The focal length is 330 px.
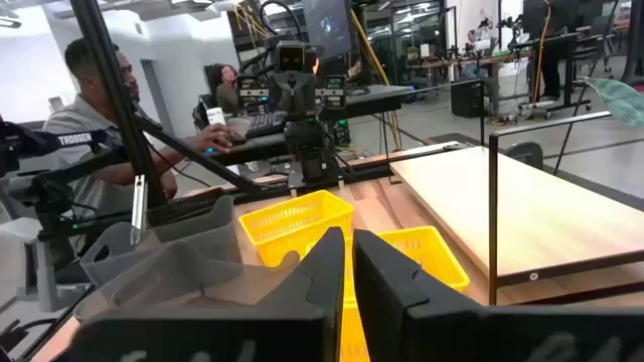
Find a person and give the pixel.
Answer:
(101,91)

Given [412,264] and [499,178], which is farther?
[499,178]

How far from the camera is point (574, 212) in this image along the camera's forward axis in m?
0.380

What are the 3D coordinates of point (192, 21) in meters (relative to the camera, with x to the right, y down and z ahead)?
(-1.516, -1.888, 3.782)

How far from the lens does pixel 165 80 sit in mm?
3981

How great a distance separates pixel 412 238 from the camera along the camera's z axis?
0.382 m

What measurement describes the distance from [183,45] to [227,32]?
0.558m

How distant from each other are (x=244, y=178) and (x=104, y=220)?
0.344 meters

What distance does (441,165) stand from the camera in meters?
0.607

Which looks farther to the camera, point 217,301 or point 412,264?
point 217,301

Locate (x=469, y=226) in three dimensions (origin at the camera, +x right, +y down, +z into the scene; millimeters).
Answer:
(181, 54, 399)

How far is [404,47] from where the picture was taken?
4.096 m

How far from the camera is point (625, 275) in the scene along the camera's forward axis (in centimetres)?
31.9

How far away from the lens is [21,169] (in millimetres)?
733

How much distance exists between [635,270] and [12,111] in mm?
4028

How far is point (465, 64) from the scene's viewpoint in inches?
154.63

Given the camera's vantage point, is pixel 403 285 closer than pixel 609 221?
Yes

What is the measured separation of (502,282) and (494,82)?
405.0cm
